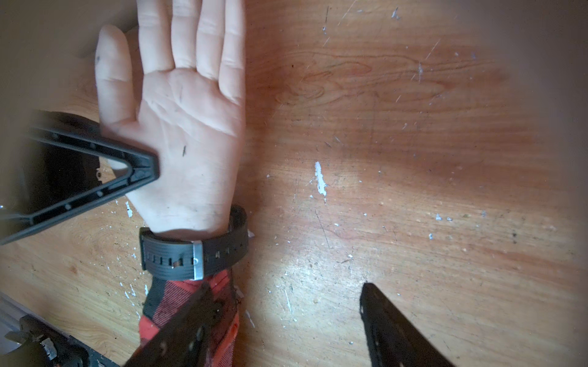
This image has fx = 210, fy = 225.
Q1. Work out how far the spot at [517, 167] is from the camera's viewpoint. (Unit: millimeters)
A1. 135 mm

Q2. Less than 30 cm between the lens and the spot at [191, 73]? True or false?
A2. true

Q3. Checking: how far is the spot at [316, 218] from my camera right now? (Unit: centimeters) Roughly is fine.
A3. 18 cm

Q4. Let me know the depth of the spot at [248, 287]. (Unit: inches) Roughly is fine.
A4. 9 in

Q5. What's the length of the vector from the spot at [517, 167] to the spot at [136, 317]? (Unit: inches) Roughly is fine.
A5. 17 in

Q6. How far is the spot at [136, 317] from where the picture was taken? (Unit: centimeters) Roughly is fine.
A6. 29 cm

